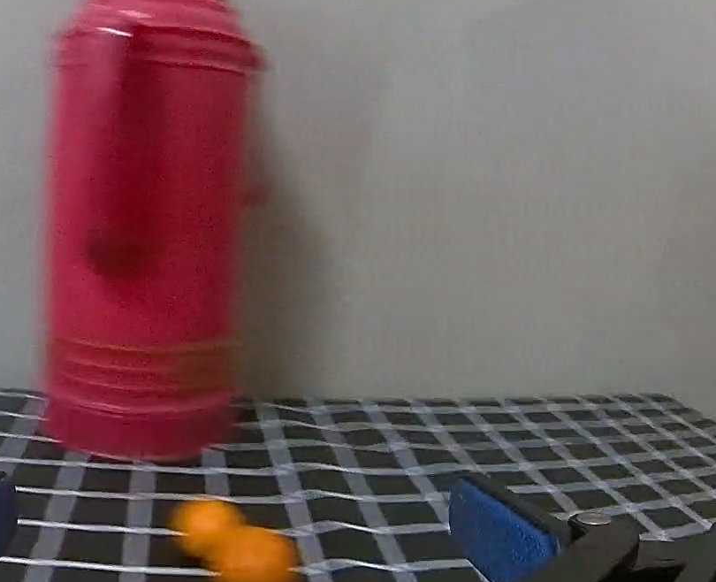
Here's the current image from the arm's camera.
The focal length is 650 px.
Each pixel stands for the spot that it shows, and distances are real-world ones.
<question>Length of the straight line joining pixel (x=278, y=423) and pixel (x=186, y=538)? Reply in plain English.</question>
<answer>About 206 millimeters.</answer>
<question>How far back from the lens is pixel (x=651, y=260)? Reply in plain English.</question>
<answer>Pixel (x=651, y=260) sits about 681 millimeters away.</answer>
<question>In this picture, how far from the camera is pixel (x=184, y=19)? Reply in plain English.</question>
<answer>It's 381 millimeters away.</answer>
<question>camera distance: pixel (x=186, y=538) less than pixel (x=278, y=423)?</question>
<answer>Yep</answer>
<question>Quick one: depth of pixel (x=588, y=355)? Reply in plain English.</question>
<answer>I'd say 673 millimeters.</answer>
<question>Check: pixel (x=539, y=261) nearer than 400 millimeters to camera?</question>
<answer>Nope</answer>
